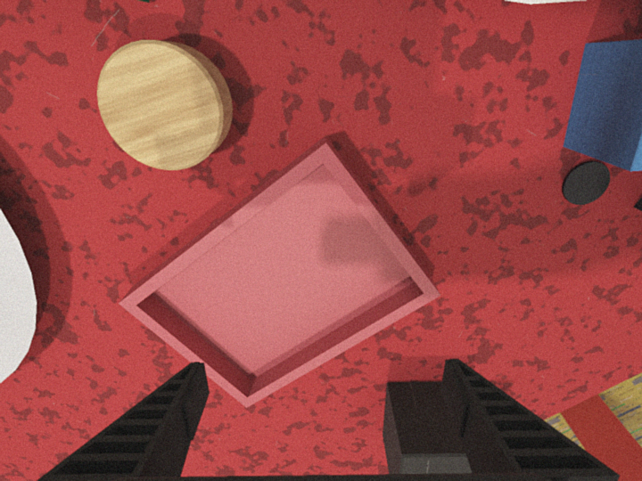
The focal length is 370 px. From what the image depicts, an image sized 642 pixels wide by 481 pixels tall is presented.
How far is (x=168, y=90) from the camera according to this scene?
0.476ft

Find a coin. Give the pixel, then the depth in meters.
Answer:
(586, 183), 0.181 meters

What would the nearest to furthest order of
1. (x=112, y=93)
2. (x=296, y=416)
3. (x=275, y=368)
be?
(x=112, y=93) < (x=275, y=368) < (x=296, y=416)

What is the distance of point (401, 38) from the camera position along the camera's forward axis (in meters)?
0.16

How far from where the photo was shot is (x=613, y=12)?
5.98 inches

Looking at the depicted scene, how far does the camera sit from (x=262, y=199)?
169 mm

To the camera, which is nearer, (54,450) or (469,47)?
(469,47)

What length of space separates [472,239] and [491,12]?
103 mm

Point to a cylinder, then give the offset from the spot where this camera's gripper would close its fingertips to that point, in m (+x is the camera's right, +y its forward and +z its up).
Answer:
(164,103), offset (-0.063, 0.021, 0.100)

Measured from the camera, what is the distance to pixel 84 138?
173mm

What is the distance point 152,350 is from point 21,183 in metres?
0.11

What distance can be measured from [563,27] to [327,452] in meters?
0.29

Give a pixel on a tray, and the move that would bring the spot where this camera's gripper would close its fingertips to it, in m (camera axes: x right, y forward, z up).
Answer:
[283, 280], offset (-0.021, 0.077, 0.024)

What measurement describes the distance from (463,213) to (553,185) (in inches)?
1.75

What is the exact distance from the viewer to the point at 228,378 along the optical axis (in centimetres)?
22.1

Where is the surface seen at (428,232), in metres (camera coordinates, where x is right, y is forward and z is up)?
(0.056, 0.195, 0.004)

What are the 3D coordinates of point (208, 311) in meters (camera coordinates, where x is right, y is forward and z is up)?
(-0.064, 0.213, -0.040)

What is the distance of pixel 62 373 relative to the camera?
0.779 feet

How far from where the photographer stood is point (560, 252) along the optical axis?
0.20 meters

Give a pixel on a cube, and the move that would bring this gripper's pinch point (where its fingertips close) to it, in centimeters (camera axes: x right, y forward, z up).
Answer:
(421, 431), offset (5.5, 8.2, -6.1)
